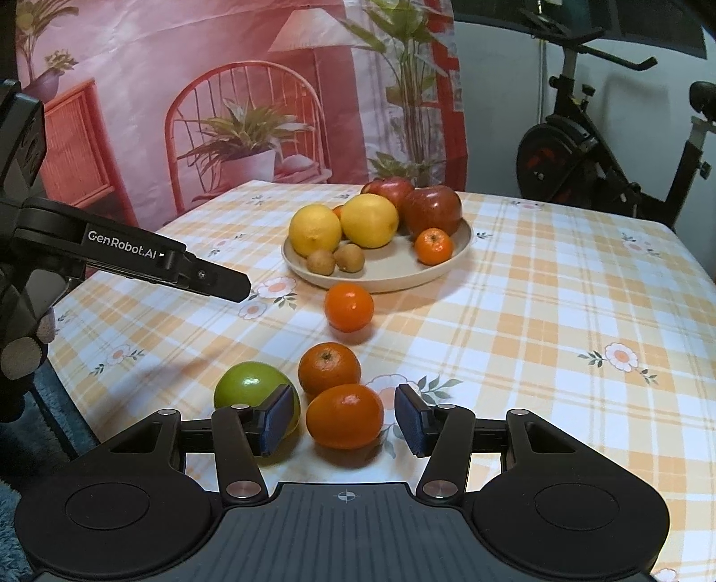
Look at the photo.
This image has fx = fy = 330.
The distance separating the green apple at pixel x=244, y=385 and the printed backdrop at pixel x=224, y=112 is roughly 765 mm.
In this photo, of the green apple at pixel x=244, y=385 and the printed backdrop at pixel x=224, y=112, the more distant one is the printed backdrop.
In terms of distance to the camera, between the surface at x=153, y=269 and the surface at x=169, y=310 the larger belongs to the surface at x=169, y=310.
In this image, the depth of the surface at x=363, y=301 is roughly 241 mm.
